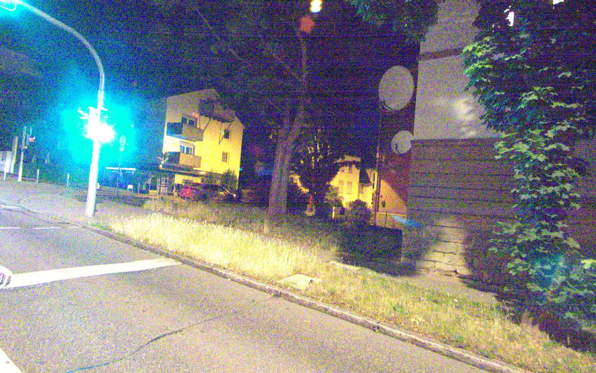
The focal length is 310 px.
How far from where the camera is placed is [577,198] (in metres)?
3.64

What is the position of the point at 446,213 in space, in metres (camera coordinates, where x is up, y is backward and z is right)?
(-0.39, -6.91, 3.32)

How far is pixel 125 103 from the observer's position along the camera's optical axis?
31.9 meters

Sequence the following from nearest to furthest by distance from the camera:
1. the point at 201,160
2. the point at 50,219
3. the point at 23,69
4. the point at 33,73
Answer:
the point at 50,219
the point at 23,69
the point at 33,73
the point at 201,160

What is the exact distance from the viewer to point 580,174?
3.59 m

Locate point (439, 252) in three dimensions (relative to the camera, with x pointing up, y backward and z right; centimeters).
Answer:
(-125, -688, 314)

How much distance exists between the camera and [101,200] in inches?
541

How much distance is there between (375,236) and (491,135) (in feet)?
21.7

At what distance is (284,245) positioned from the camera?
325 inches

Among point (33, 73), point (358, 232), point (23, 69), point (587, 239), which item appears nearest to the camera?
point (587, 239)

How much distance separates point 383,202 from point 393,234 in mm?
8099

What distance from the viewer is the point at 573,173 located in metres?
3.66

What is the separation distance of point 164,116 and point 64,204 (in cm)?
1971

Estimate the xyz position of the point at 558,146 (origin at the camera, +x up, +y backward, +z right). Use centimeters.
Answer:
(56, -370, 314)

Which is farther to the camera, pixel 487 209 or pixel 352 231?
pixel 352 231

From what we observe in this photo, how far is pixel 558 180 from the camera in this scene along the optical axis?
369 centimetres

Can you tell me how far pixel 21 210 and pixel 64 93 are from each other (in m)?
19.1

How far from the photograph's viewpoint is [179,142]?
30748mm

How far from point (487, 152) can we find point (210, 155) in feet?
102

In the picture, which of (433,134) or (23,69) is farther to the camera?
(23,69)

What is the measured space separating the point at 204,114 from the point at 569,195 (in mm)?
32778

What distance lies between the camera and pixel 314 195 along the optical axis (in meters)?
22.7

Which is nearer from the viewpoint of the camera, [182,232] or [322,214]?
[182,232]
